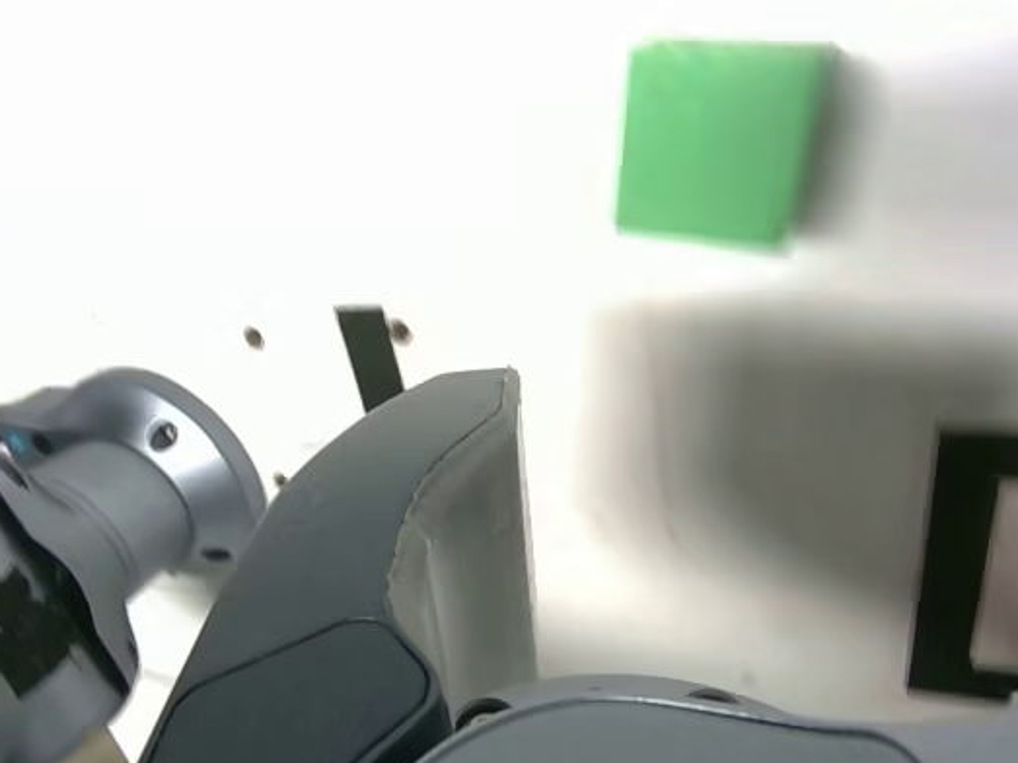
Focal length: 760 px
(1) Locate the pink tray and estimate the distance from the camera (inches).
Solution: No pink tray visible
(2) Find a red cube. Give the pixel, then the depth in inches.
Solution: No red cube in view
(3) Where in the image do you see a green cube, and how far from the camera (in inches)?
Solution: [721, 139], 6.3 inches
